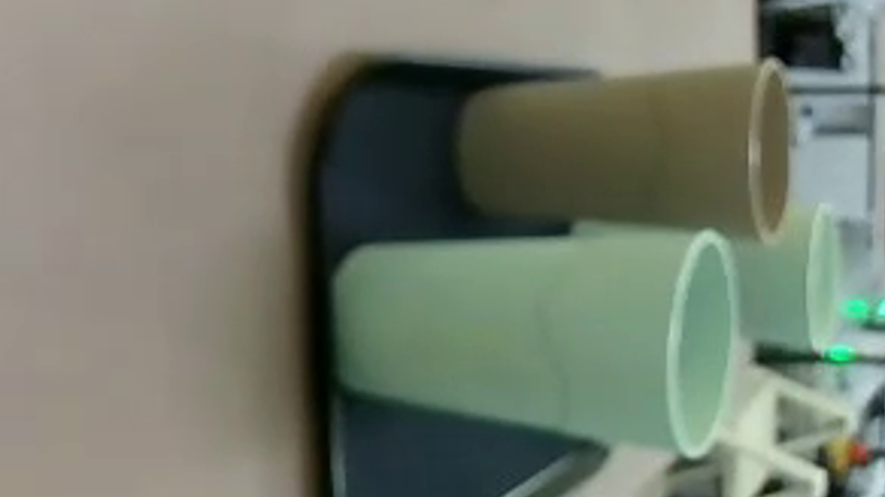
Up or down: where is the pale mint green cup at x=571, y=334 in the image relative to the brown cup at x=677, y=150? -> Down
The pale mint green cup at x=571, y=334 narrower than 0.03 m? -> No
